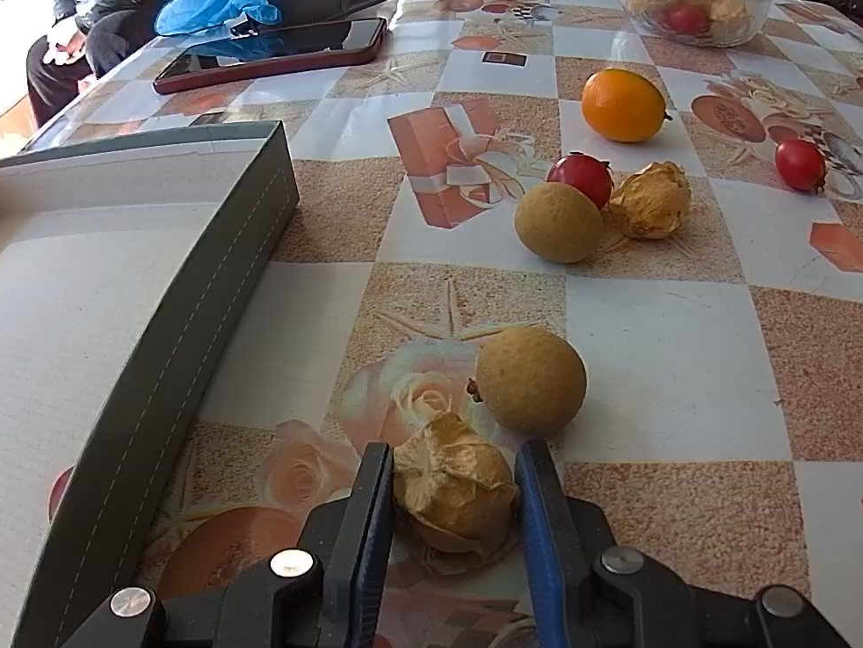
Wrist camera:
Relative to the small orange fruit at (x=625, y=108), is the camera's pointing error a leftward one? yes
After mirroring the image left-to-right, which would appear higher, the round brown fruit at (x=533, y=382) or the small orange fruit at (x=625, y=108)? the small orange fruit
